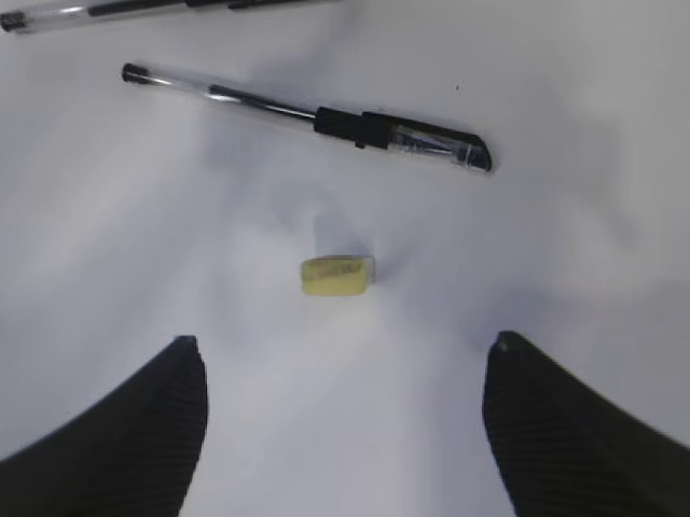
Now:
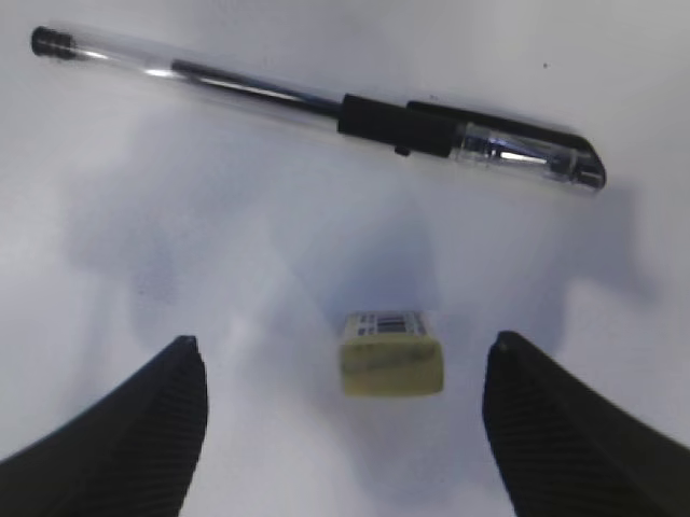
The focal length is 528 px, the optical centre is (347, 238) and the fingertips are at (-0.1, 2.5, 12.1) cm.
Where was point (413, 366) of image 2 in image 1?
[347, 276]
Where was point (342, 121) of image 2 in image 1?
[316, 124]
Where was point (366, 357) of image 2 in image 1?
[317, 268]
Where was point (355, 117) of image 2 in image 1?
[324, 122]
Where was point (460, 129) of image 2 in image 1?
[394, 130]
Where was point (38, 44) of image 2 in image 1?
[126, 75]
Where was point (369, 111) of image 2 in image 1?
[334, 118]
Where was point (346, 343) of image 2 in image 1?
[306, 260]
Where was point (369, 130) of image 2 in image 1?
[333, 131]
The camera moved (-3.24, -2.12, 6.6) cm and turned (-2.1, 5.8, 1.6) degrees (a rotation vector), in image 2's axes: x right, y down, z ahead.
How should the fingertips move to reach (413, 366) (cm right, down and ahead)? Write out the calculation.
Same point in image 1: (347, 276)
Lens distortion: small
With the camera's turn undone = (347, 276) rotated by (2.1, -5.8, -1.6) degrees = (294, 257)
Disparity in x = 294 − 413 = -119 px
Pixels from centre = 294 − 347 = -53 px
Depth = (focal length × move right − pixels from centre × move ahead) / disparity = (528 × (-3.24) − (-53) × 6.6) / (-119) = (-1710.72 − (-349.8)) / (-119) = -1360.92 / (-119) = 11.4 cm
Right of the camera = (x − centre x) × depth / focal length = (413 − 347) × 11.4 / 528 = 1.4 cm
Down from the camera = (y − centre y) × depth / focal length = (366 − 238) × 11.4 / 528 = 2.8 cm
Offset = (right, down, depth) − fingertips = (1.4, 2.8, 11.4) − (-0.1, 2.5, 12.1) = (1.5, 0.3, -0.7) cm
If I closed now, would that point be between the fingertips? yes
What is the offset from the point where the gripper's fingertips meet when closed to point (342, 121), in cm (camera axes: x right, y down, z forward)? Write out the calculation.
Same point in image 1: (316, 124)
Lens distortion: small
With the camera's turn undone = (316, 124) rotated by (2.1, -5.8, -1.6) degrees = (258, 104)
Disparity in x = 258 − 342 = -84 px
Pixels from centre = 258 − 347 = -89 px
Depth = (focal length × move right − pixels from centre × move ahead) / disparity = (528 × (-3.24) − (-89) × 6.6) / (-84) = (-1710.72 − (-587.4)) / (-84) = -1123.32 / (-84) = 13.4 cm
Right of the camera = (x − centre x) × depth / focal length = (342 − 347) × 13.4 / 528 = -0.1 cm
Down from the camera = (y − centre y) × depth / focal length = (121 − 238) × 13.4 / 528 = -3.0 cm
Offset = (right, down, depth) − fingertips = (-0.1, -3.0, 13.4) − (-0.1, 2.5, 12.1) = (0.0, -5.5, 1.3) cm
If I closed now, would that point be between the fingertips? no
